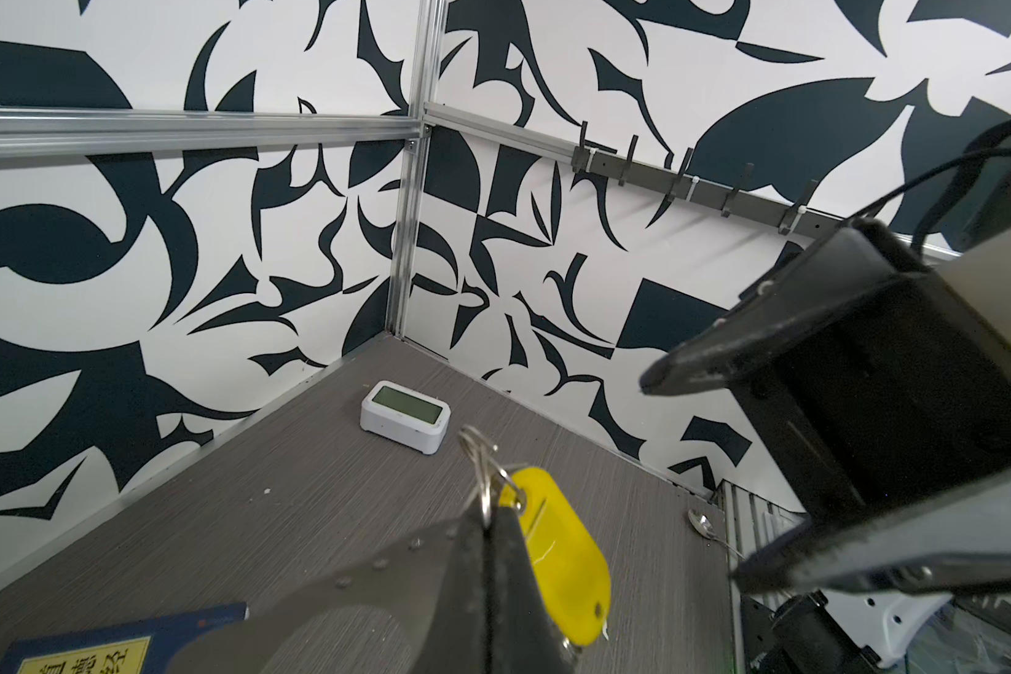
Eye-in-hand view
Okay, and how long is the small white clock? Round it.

about 14 centimetres

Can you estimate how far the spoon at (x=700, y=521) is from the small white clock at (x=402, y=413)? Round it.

about 50 centimetres

